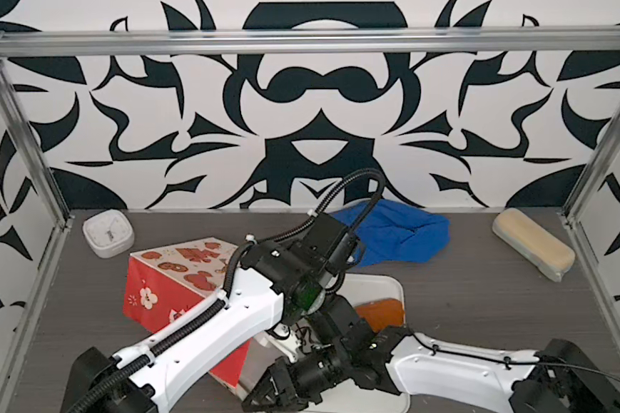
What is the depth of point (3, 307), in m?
1.06
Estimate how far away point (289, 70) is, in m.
1.02
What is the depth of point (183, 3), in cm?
91.8
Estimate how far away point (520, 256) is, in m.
1.15
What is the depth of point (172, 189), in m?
1.23
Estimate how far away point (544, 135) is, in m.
1.13
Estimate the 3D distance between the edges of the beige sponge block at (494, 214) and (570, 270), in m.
0.19
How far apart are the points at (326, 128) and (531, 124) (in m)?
0.42
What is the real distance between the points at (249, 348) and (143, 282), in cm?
21.9
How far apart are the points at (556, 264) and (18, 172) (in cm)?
112.7
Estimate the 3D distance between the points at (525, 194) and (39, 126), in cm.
106.2
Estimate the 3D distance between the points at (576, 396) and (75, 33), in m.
0.96
